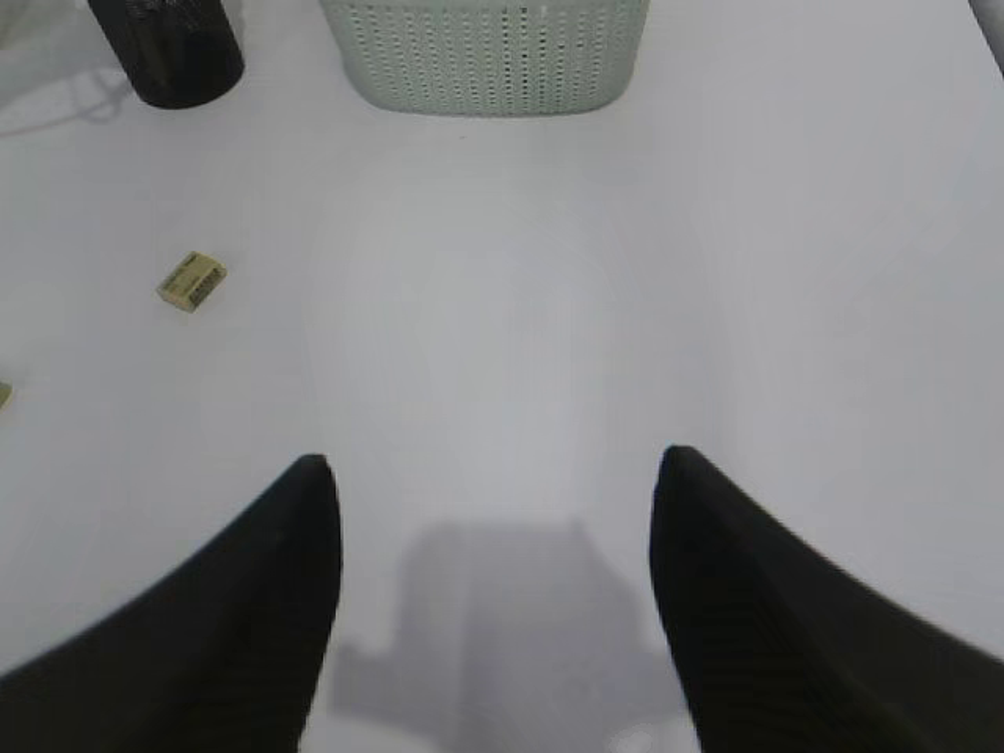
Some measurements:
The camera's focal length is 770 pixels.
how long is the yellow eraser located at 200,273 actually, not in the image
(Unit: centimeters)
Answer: 3.3 centimeters.
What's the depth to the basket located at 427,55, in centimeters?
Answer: 46.0 centimeters.
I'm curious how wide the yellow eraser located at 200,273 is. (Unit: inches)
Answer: 0.9 inches.
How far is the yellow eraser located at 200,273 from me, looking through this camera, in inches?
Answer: 16.6 inches.
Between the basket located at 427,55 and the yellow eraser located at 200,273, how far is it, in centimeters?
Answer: 18.4 centimeters.
